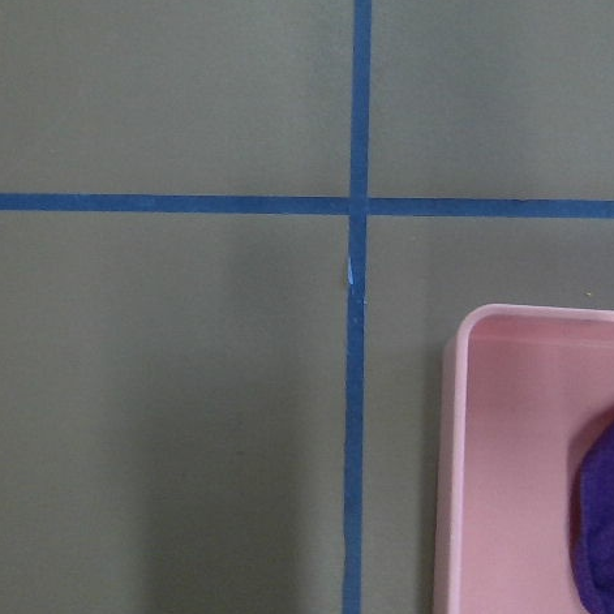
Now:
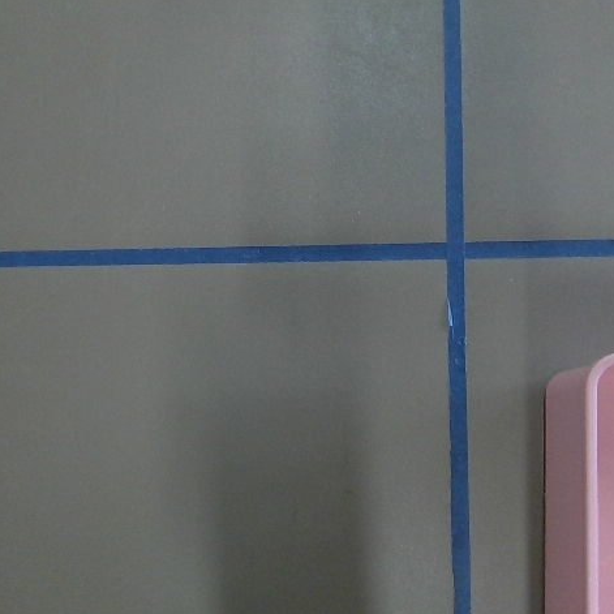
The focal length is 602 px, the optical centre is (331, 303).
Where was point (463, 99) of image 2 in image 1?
[372, 48]
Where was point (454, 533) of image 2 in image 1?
[345, 496]
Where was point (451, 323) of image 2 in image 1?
[351, 281]
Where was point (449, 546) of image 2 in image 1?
[340, 509]
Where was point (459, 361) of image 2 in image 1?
[358, 321]
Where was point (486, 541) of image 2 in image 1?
[378, 504]
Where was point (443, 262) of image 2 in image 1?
[346, 218]
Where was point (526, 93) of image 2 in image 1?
[437, 44]
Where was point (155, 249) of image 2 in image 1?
[43, 196]
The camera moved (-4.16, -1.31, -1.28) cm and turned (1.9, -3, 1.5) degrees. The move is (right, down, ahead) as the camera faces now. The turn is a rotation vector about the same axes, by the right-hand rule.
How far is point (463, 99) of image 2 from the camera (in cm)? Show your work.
Match in image 1: (372, 48)
Lens distortion: small
Without the rotation = (372, 48) rotated by (-1.9, 3, -1.5) degrees = (397, 69)
Disparity in x = 397 − 463 = -66 px
Pixels from centre = 397 − 331 = 66 px
Depth = (focal length × move right − pixels from centre × move ahead) ÷ disparity = (602 × (-4.16) − 66 × (-1.28)) ÷ (-66) = (-2504.32 − (-84.48)) ÷ (-66) = -2419.84 ÷ (-66) = 36.7 cm
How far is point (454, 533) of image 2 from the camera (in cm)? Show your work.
Match in image 1: (345, 496)
Lens distortion: small
Without the rotation = (345, 496) rotated by (-1.9, 3, -1.5) degrees = (382, 518)
Disparity in x = 382 − 454 = -72 px
Pixels from centre = 382 − 331 = 51 px
Depth = (focal length × move right − pixels from centre × move ahead) ÷ disparity = (602 × (-4.16) − 51 × (-1.28)) ÷ (-72) = (-2504.32 − (-65.28)) ÷ (-72) = -2439.04 ÷ (-72) = 33.9 cm
